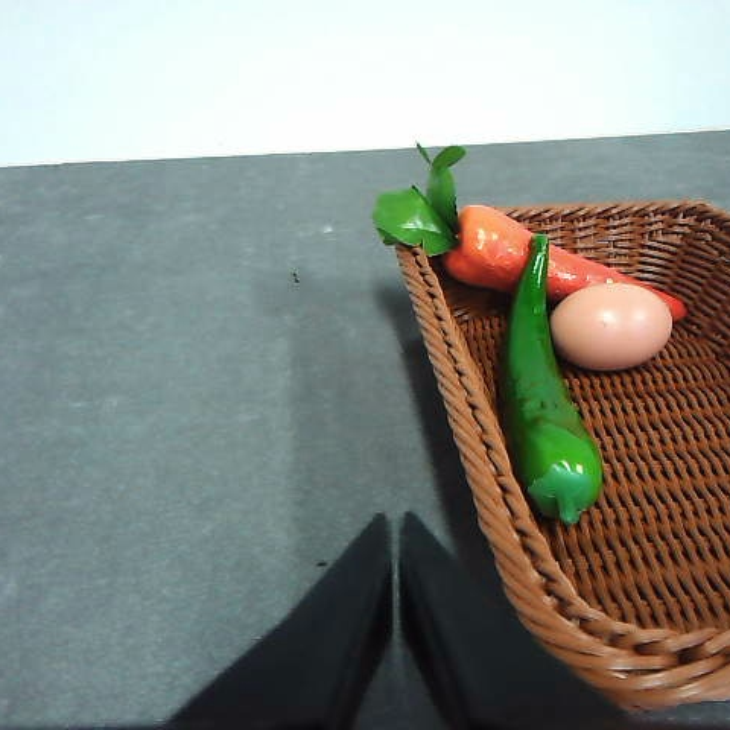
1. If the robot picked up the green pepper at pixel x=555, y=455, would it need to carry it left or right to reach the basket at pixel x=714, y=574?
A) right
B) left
A
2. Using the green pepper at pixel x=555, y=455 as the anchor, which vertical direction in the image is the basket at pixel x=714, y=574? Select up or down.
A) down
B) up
A
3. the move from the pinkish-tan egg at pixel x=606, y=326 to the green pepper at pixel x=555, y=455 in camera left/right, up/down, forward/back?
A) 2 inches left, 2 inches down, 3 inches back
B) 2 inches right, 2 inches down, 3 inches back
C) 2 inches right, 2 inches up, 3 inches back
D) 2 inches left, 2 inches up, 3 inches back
A
